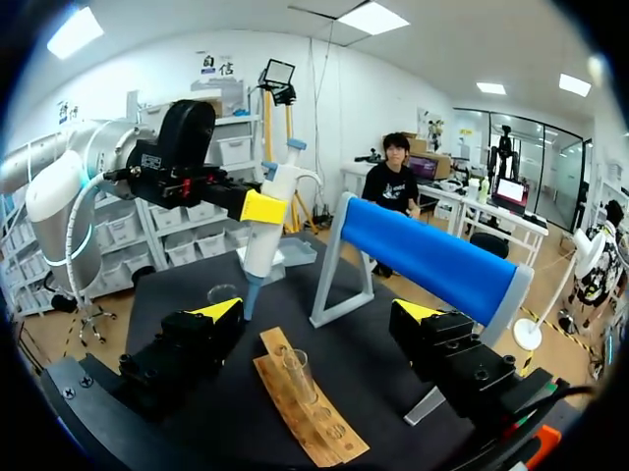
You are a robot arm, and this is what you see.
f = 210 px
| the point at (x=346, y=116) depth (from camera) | 261.2 cm |
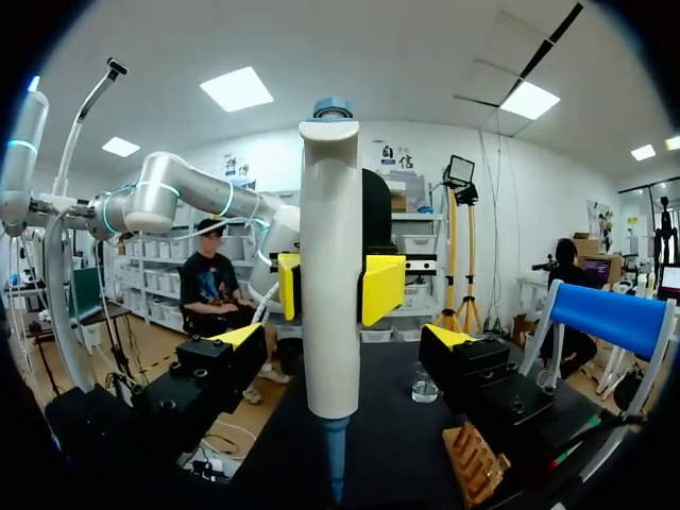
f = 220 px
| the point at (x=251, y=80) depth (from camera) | 149.5 cm |
